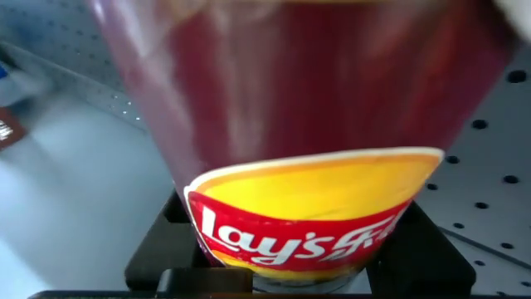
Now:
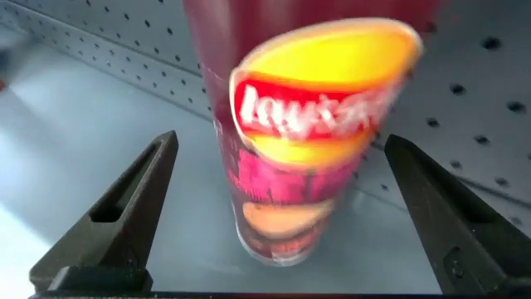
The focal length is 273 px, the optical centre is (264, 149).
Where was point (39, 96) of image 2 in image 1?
[56, 141]
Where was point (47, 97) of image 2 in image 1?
[63, 142]
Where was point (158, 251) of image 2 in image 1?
out of view
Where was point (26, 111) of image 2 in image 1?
[42, 156]
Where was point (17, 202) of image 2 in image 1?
[25, 248]
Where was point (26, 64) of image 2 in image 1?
[48, 110]
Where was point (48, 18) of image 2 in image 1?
[71, 72]
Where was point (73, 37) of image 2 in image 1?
[91, 89]
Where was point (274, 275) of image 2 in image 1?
out of view
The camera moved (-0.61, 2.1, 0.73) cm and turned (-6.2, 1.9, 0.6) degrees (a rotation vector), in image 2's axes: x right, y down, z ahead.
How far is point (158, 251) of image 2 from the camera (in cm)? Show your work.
Same point in image 1: out of view, so can't triangulate
Depth ~ 22.8 cm
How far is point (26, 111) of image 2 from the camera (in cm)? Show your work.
Same point in image 1: (42, 156)
Lens distortion: small
Corrected for the turn = (42, 156) rotated by (6.2, -1.9, -0.6) degrees = (26, 129)
Parallax in y = 129 - 111 = 18 px
Pixels from centre = 129 - 149 = -20 px
Depth = (focal length * move down - pixels from centre * move ahead) / parallax = (273 * 2.1 - (-20) * 0.73) / 18 = (573.3 - (-14.6)) / 18 = 587.9 / 18 = 32.7 cm
